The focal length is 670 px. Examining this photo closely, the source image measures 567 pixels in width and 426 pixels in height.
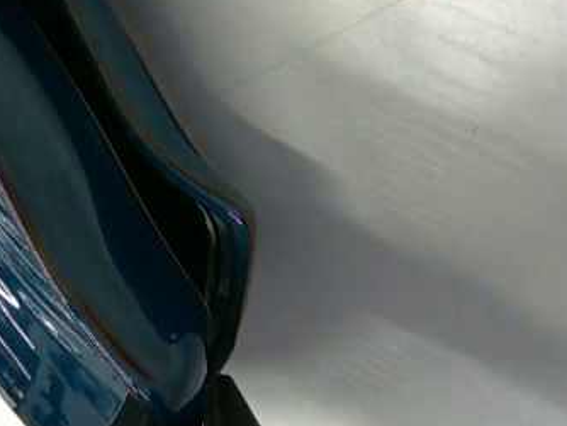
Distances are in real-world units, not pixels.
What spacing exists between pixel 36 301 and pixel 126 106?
6.4 centimetres

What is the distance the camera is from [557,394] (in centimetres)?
14.2

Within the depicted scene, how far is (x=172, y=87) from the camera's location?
0.543ft

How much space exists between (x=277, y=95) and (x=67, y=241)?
0.057 m

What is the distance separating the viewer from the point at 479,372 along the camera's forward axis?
0.494 ft

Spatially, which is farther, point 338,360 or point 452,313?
point 338,360

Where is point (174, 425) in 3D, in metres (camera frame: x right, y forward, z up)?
(-0.019, 0.114, -0.037)

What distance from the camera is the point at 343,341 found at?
169 millimetres

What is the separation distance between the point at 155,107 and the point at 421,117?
5.4 centimetres

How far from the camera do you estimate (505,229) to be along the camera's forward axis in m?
0.134

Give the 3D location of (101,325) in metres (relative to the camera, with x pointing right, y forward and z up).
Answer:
(-0.033, 0.117, -0.020)

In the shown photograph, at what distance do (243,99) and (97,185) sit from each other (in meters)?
0.042

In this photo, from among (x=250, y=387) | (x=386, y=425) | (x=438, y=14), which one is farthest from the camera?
(x=250, y=387)

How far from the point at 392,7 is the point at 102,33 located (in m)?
0.057

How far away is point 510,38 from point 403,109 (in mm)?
23

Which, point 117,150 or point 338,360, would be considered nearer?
point 117,150

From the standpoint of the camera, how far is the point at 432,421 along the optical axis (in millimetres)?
164

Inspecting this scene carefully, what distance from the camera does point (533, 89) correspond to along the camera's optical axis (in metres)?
0.121

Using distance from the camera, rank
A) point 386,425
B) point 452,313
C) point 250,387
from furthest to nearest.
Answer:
1. point 250,387
2. point 386,425
3. point 452,313

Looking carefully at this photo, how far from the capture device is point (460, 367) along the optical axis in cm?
15.3

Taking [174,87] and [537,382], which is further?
[174,87]

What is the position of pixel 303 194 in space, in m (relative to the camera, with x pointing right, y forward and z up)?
(0.004, 0.157, 0.004)

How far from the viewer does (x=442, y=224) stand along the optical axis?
0.141 metres
